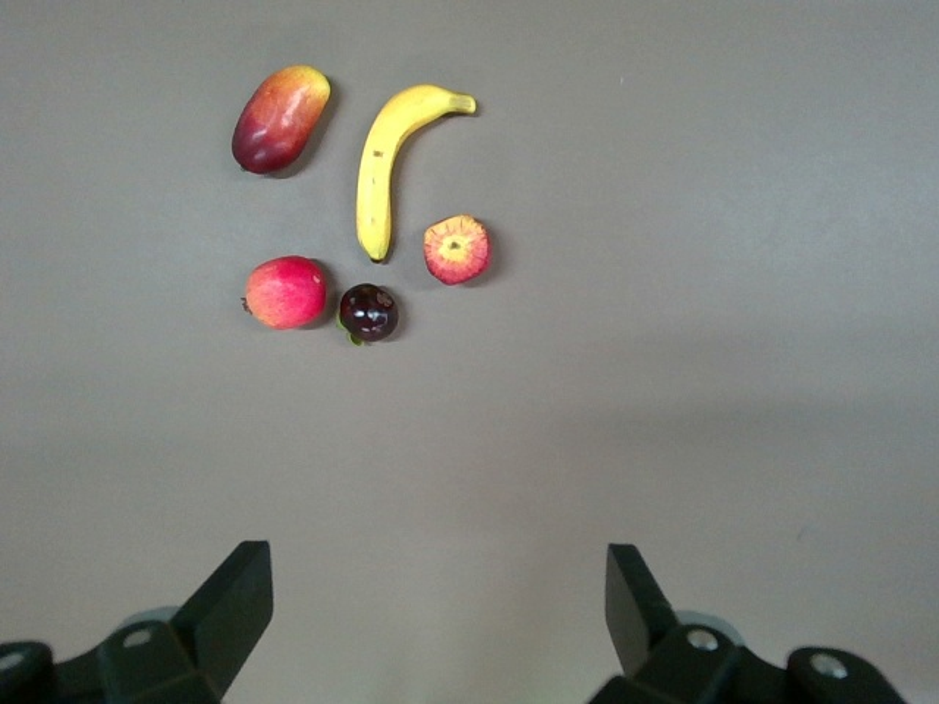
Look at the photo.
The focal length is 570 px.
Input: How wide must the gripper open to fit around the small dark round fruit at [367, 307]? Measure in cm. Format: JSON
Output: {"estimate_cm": 5.9}
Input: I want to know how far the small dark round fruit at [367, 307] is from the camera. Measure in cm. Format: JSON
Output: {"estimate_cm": 57.5}
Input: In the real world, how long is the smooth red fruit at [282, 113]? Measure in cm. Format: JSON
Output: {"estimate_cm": 11.5}
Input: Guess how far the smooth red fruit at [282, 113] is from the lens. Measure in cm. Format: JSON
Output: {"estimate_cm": 55.0}
